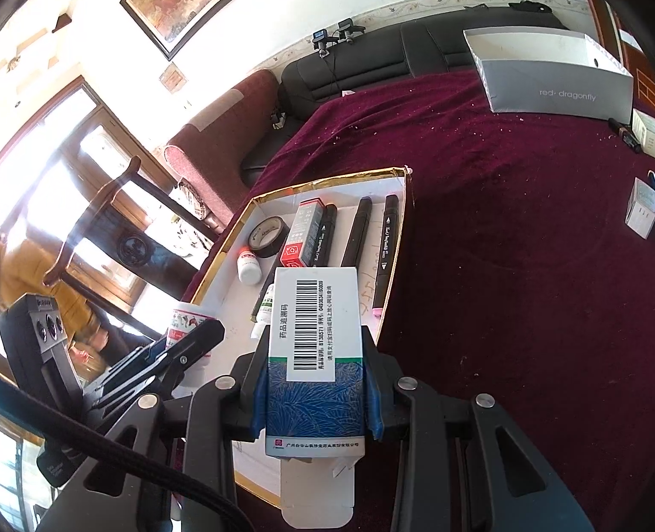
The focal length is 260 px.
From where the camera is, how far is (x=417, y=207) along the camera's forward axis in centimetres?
27.0

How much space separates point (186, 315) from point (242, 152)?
141.9cm

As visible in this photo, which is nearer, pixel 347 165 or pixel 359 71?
pixel 347 165

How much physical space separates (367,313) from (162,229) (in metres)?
2.327

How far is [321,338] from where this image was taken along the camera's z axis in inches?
3.75

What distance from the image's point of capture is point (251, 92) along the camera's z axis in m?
1.334

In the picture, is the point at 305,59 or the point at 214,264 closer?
the point at 214,264

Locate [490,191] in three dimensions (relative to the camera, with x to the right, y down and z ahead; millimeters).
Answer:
(174, -79, 233)

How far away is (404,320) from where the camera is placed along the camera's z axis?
0.677ft

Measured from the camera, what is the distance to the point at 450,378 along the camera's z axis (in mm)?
161

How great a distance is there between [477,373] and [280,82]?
5.927 feet

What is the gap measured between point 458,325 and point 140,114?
337.0cm

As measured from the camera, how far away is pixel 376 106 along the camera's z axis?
0.467 m

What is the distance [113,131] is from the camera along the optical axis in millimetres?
1989

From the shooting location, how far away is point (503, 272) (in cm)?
18.3

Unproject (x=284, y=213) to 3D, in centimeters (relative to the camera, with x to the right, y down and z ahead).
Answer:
(-6.1, -7.5, 36.8)

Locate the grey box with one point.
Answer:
(558, 89)

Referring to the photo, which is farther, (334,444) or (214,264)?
(214,264)
